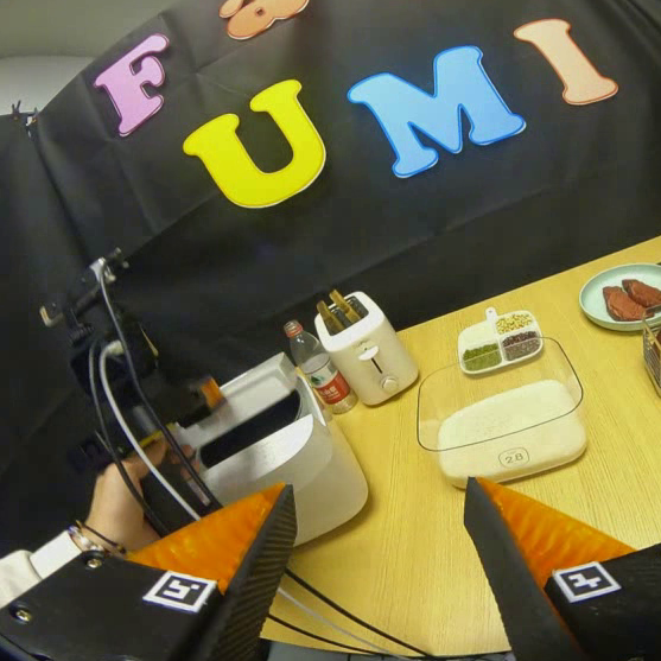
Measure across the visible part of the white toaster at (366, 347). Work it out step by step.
Actual span ≈ 12.4 cm
Edges: (337, 367), (394, 330)
Apparent span = sqrt((394 - 337)^2 + (367 - 330)^2) = 68 px
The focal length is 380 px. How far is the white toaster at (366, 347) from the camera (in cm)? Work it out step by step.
Distance = focal length * actual span / apparent span = 380 * 12.4 / 68 = 69.3 cm
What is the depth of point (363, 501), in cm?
48.1
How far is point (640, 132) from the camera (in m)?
0.647
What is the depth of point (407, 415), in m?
0.644
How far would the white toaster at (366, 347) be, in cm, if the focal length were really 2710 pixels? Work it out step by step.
Distance = focal length * actual span / apparent span = 2710 * 12.4 / 68 = 494.2 cm
